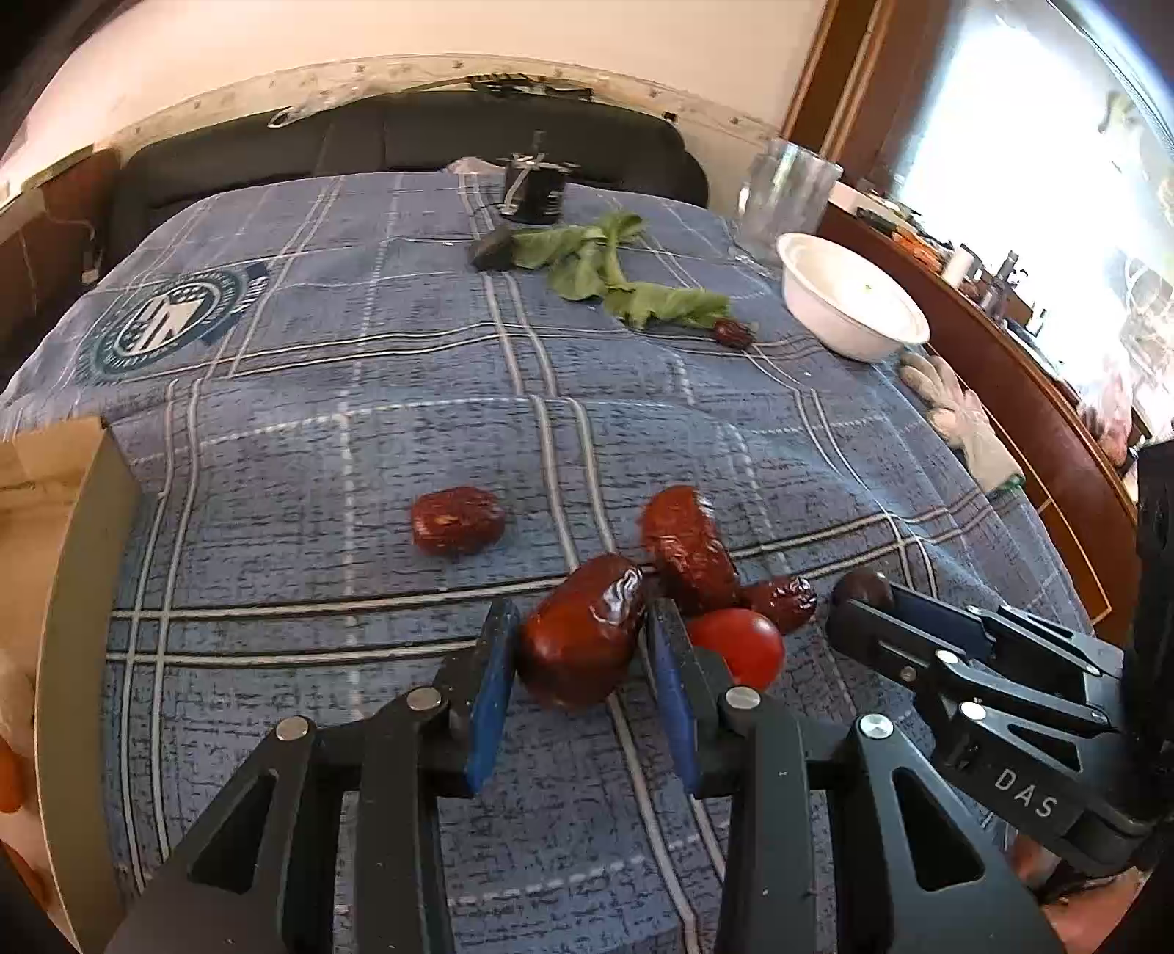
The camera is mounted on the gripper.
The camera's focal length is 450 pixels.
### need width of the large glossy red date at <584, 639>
roughly 2.7 cm

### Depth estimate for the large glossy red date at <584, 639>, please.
roughly 10.1 cm

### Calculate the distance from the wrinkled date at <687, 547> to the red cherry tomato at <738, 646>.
roughly 3.4 cm

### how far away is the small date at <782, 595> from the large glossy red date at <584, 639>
roughly 7.2 cm

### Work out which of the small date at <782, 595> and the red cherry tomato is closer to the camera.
the red cherry tomato

